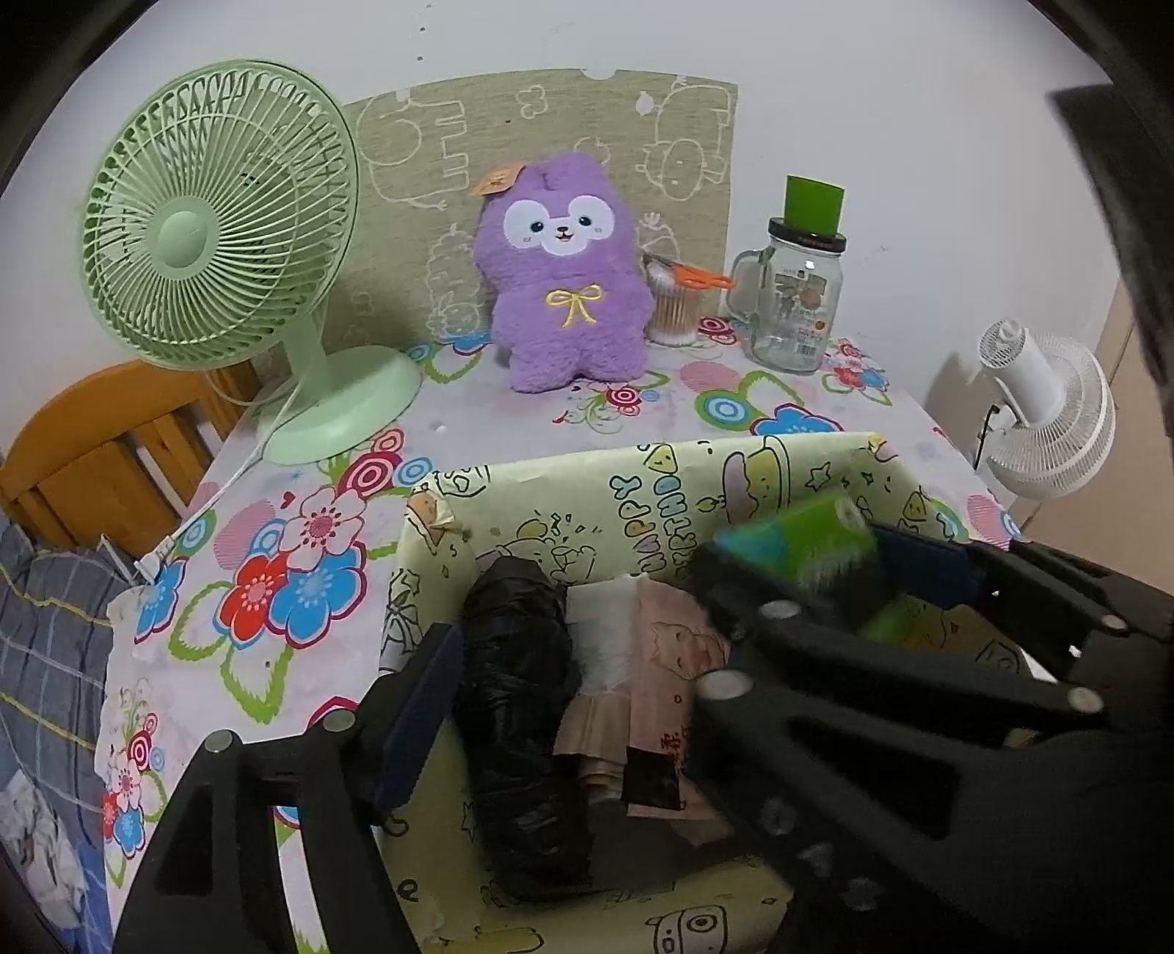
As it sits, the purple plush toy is 7 inches tall.
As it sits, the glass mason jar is 5 inches tall.
